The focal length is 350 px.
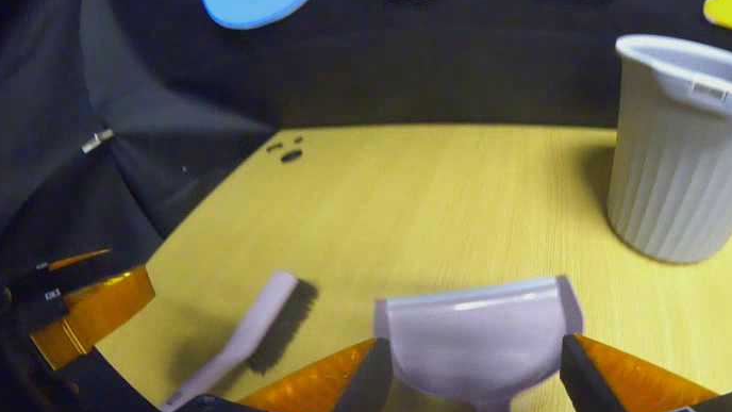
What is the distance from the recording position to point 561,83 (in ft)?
1.51

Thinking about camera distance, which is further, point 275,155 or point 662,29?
point 275,155

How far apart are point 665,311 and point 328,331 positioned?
362 millimetres

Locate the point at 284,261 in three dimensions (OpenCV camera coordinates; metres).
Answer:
(-0.116, 0.084, 0.458)

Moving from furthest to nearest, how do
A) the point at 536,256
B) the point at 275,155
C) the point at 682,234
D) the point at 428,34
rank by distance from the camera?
the point at 275,155, the point at 428,34, the point at 536,256, the point at 682,234

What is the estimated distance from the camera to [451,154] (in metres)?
0.56

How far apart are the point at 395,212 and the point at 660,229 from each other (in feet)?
1.12

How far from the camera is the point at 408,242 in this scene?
0.43m

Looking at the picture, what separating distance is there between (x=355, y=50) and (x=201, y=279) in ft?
1.66

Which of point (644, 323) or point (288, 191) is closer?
point (644, 323)

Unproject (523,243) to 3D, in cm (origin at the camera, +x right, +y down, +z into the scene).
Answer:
(18.6, 5.2, 37.1)

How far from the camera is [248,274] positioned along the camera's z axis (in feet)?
1.49

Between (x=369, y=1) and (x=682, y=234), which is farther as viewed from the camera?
(x=369, y=1)

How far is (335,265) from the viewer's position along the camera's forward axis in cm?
42.5

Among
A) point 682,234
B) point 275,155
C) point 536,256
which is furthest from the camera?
point 275,155

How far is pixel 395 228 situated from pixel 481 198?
0.13m

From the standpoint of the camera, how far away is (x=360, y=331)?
33.8 centimetres

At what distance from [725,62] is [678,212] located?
0.23 meters

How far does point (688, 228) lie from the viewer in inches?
8.65

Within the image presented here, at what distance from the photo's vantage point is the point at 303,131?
0.80 metres

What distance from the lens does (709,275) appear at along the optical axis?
23.1cm

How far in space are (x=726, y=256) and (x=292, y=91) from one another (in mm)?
833

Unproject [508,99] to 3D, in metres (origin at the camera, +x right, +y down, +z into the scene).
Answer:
(0.239, -0.215, 0.531)
